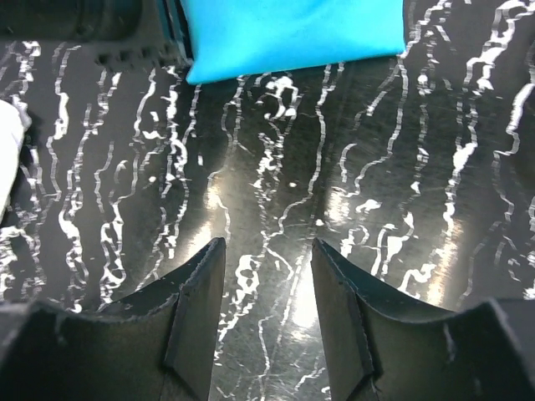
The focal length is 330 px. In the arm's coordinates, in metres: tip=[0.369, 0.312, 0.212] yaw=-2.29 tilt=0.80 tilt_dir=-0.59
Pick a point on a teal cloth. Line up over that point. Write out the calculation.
Teal cloth: at (240, 37)
Spot straight below the gripper: (295, 208)
Offset right in the image ≈ -0.048 m
Offset up in the image ≈ 0.164 m
Image right, in the arm's axes = (cos(yaw), sin(yaw)) = (cos(-2.29), sin(-2.29)) = (-0.659, -0.752)
Image up, in the arm's axes = (-sin(yaw), cos(yaw)) = (0.752, -0.659)
Move = offset right * image right + offset up * image up = -0.048 * (-0.659, -0.752) + 0.164 * (0.752, -0.659) = (0.155, -0.072) m
Goal = tip + move = (0.369, 0.312) + (0.155, -0.072) = (0.524, 0.240) m
Length of the move = sqrt(0.155^2 + (-0.072)^2) = 0.171 m
Already lined up (within 0.02 m)? 0.171 >= 0.02, so no
